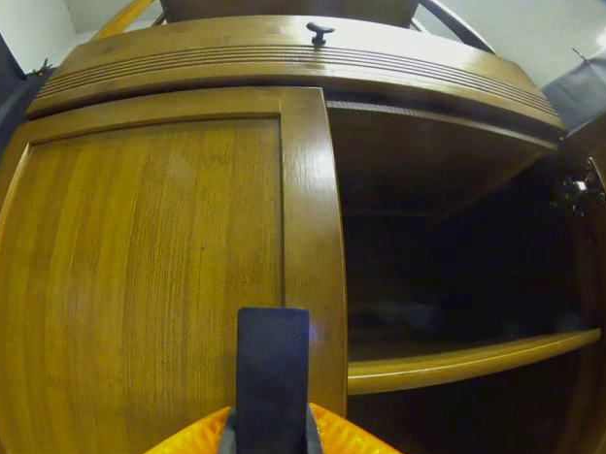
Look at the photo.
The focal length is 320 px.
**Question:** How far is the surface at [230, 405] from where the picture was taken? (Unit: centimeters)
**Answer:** 13 centimeters

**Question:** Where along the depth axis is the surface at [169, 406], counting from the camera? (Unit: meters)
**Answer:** 0.13 meters

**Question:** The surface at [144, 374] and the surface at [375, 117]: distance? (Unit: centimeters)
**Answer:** 27 centimeters

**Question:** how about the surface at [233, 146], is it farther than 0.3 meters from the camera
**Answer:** no

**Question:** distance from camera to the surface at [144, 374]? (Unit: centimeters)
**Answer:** 13 centimeters

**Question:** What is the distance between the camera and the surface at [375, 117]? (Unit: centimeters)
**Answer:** 25 centimeters

